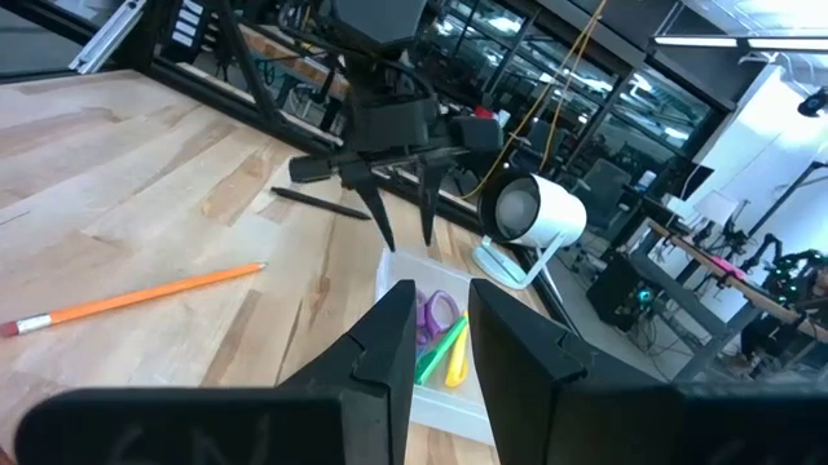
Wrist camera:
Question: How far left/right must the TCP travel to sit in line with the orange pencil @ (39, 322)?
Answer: I'd say 22.5 cm left.

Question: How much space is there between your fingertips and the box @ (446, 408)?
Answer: Distance is 22.2 cm.

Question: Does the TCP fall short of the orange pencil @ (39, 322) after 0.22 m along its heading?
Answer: no

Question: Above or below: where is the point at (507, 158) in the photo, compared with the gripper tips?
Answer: The point at (507, 158) appears above the gripper tips in the photo.

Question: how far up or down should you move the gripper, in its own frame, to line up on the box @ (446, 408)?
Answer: It's 17.0 cm down.

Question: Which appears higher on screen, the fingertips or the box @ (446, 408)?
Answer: In the picture, the fingertips appear higher than the box @ (446, 408).

